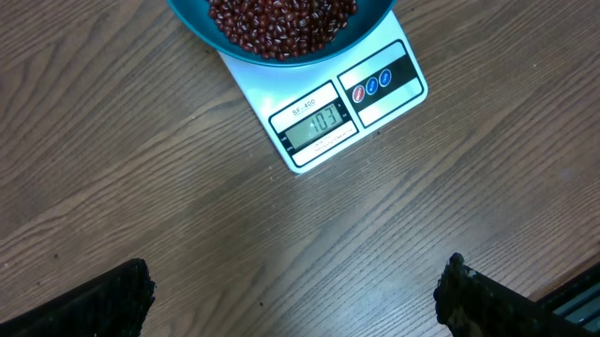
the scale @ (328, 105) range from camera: 11.1 inches.
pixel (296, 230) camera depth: 12.3 inches.
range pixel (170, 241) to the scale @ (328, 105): 8.1 inches.
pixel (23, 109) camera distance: 11.1 inches.
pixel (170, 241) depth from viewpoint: 12.0 inches.
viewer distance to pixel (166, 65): 11.3 inches.
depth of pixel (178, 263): 12.1 inches.
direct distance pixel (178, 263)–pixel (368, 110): 9.5 inches.
